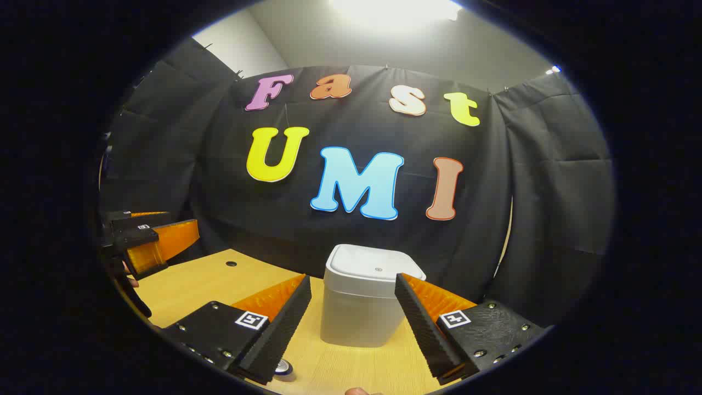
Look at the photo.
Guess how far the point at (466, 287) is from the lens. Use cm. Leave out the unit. 62.7
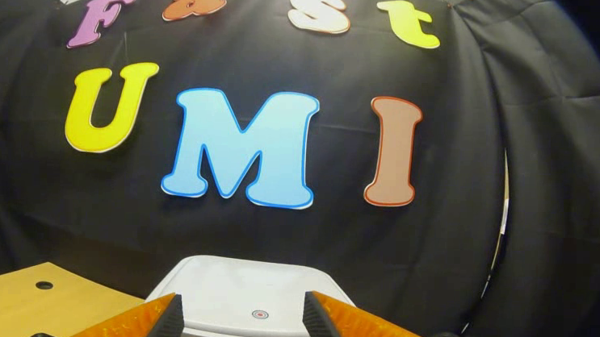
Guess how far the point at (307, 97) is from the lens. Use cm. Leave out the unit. 56.9
